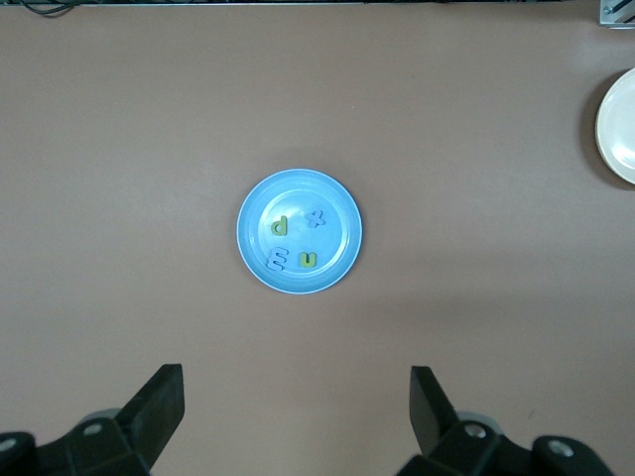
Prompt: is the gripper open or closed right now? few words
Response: Open, jaws wide apart

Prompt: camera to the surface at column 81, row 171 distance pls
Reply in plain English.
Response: I'd estimate 25.0 inches.

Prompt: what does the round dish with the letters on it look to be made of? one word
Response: Plastic

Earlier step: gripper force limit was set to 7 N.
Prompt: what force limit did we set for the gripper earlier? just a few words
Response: 7 N

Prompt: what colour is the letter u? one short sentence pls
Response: The letter u is green.

